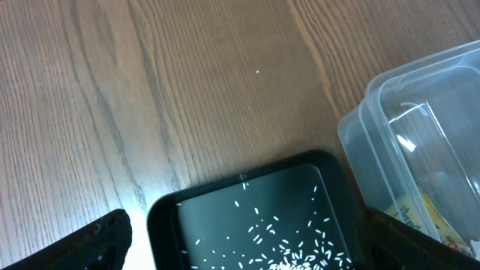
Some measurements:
1. Looking at this frame, how far are the fingertips from the black tray seen at [197, 214]?
a. 0.175 m b. 0.335 m c. 0.639 m
a.
